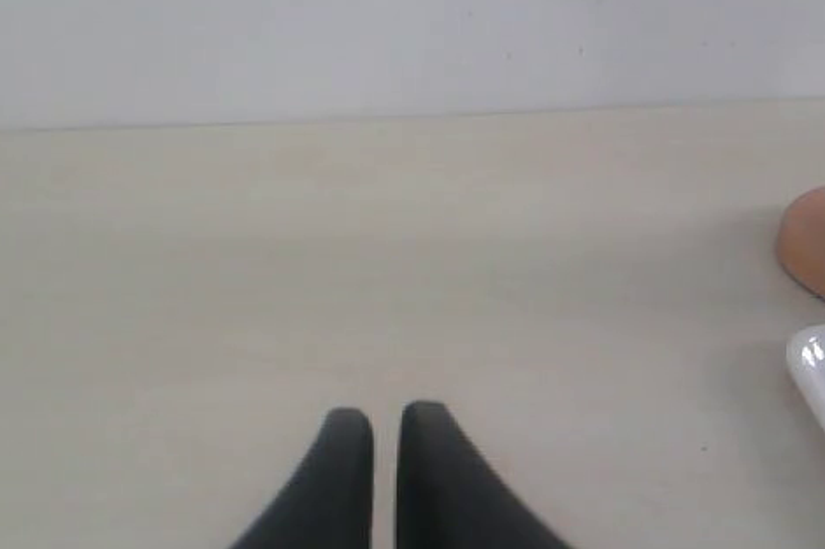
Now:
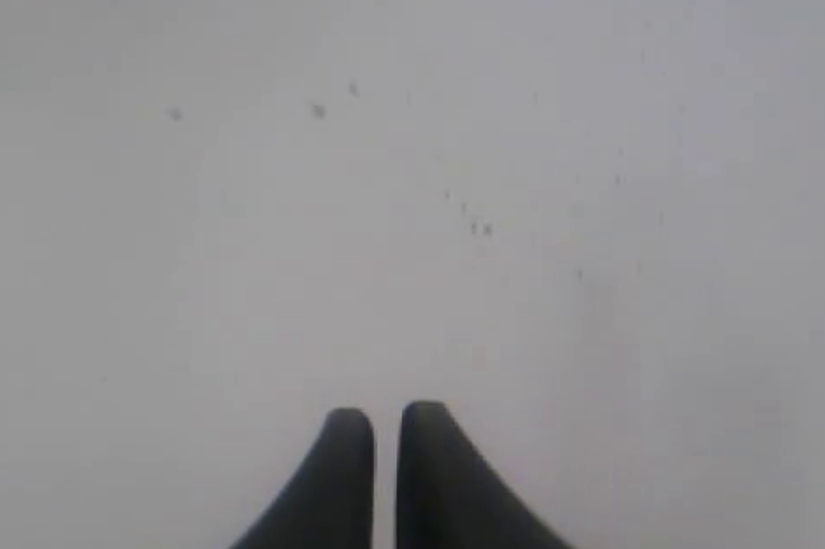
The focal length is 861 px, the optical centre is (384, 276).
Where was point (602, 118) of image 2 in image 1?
out of view
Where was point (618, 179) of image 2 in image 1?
out of view
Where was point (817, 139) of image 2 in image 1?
out of view
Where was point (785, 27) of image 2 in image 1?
out of view
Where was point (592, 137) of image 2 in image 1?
out of view
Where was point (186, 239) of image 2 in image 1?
out of view
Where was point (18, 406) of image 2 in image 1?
out of view
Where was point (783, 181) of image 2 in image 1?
out of view
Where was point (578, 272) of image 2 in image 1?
out of view
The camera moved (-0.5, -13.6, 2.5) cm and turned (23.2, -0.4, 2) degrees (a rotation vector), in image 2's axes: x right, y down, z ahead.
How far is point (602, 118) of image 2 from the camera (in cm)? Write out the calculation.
In image 1: out of view, so can't triangulate
Depth: about 58.3 cm
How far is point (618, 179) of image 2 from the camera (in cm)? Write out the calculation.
In image 1: out of view, so can't triangulate
Depth: about 59.1 cm
